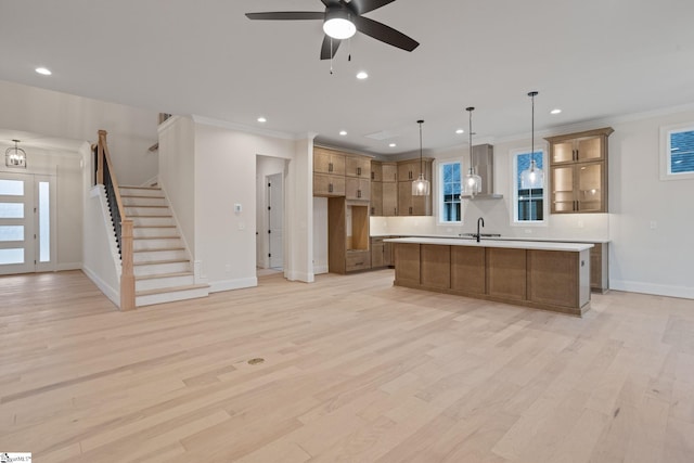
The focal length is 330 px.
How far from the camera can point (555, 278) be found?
4.56 metres

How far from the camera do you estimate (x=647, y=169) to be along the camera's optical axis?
5656 mm

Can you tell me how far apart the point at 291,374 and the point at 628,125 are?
6.87 metres

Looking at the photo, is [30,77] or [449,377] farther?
[30,77]

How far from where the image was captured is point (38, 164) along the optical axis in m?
8.38

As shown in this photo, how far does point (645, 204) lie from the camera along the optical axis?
5.69 m

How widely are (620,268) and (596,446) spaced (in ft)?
17.6

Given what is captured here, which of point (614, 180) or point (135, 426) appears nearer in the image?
point (135, 426)

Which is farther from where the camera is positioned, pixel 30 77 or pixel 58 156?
pixel 58 156

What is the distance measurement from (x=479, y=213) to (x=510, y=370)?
18.1 feet

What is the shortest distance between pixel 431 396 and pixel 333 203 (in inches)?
246

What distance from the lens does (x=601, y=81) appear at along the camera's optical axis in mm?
4414

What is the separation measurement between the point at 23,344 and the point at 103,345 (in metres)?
0.85

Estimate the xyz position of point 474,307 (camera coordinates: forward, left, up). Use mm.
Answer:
(4848, -1845, -1099)

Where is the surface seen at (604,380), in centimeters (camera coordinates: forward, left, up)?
(265, -204, -118)

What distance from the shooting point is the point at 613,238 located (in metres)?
6.04

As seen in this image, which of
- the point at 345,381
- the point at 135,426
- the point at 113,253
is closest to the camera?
the point at 135,426

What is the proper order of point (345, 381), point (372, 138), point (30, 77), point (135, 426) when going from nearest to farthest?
1. point (135, 426)
2. point (345, 381)
3. point (30, 77)
4. point (372, 138)

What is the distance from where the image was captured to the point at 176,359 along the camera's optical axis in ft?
10.2

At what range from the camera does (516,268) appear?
4941 millimetres

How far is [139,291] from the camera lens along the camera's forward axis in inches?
201

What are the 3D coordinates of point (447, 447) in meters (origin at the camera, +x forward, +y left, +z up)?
(1.88, -0.56, -1.21)

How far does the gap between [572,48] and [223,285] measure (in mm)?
6058
